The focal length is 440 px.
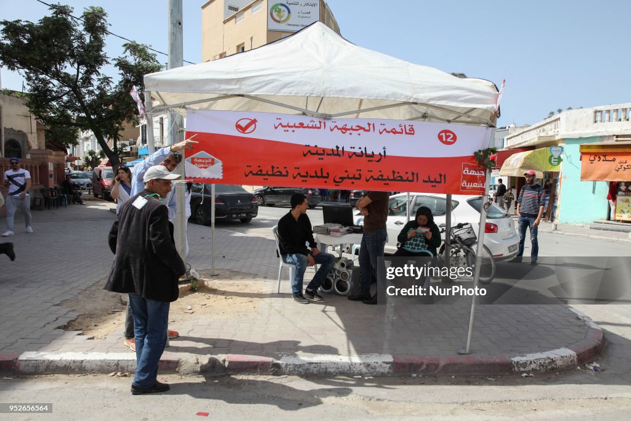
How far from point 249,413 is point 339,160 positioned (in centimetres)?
262

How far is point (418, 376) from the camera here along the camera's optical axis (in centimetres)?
442

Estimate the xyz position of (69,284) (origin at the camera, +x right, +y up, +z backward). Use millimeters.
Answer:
(-3748, -1129, -6742)

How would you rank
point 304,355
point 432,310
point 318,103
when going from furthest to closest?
1. point 318,103
2. point 432,310
3. point 304,355

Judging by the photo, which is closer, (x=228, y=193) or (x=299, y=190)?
(x=228, y=193)

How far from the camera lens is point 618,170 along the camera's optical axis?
1702cm

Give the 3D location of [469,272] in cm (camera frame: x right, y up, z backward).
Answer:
(262, -106, -752)

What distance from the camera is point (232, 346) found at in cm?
465

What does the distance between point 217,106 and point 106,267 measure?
3643mm

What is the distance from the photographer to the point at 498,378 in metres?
4.42

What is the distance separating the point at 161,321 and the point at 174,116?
12.0 ft

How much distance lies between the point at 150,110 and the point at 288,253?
8.65ft

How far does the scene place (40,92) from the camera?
1911 centimetres

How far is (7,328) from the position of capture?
4.88 m

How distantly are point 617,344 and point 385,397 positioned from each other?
341 centimetres

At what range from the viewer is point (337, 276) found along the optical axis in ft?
22.0

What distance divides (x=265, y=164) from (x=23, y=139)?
22.3 metres

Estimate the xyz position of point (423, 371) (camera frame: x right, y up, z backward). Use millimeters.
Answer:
(1088, -1625, -4445)

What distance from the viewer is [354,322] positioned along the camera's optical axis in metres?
5.55

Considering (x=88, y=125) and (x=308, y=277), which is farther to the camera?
(x=88, y=125)

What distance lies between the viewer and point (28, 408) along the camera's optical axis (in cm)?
347

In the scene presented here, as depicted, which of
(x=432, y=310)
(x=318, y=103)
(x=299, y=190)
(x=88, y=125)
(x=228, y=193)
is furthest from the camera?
(x=299, y=190)

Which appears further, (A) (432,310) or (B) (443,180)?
(A) (432,310)
